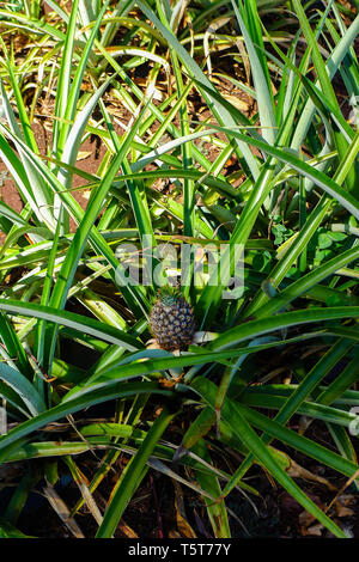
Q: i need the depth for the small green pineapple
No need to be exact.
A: 171 cm
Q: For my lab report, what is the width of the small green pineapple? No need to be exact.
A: 10 cm
